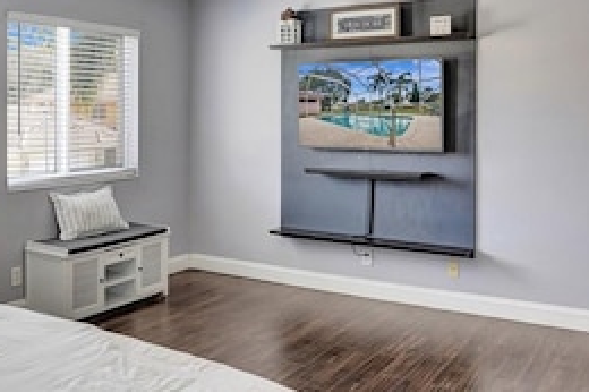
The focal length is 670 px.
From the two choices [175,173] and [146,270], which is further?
[175,173]

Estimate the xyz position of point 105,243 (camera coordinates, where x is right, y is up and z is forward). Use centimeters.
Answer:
(-135, -33, 466)

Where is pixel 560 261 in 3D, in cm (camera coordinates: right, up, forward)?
(175, -41, 495)

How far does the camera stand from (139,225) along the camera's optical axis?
17.9ft

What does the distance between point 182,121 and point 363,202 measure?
1853 mm

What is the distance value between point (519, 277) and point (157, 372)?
354 centimetres

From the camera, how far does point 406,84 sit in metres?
5.18

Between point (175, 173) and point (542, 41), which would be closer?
point (542, 41)

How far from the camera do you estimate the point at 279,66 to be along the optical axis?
574cm

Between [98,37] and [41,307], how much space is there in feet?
7.03

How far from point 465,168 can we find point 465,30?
1.01 m

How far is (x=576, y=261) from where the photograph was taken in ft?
16.1

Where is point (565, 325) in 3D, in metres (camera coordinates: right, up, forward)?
(1.76, -0.83, 4.98)

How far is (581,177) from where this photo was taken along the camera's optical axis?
4.83 meters

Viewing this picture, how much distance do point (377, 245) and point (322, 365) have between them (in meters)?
1.51

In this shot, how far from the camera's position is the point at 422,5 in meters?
5.12

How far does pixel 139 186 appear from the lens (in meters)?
5.63

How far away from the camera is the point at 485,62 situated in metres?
5.01

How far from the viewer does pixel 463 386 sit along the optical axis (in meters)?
3.89

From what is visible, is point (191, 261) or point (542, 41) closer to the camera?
point (542, 41)

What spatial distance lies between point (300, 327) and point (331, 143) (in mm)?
1549
